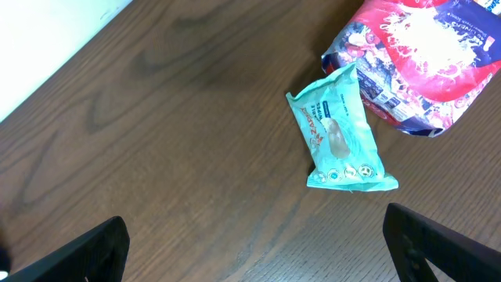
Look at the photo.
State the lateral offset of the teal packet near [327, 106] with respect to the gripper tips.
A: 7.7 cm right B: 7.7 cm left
A
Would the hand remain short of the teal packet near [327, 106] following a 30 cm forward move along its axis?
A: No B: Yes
A
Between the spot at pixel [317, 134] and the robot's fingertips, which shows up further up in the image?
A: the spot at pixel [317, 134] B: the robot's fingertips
A
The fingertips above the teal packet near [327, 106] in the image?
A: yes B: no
B
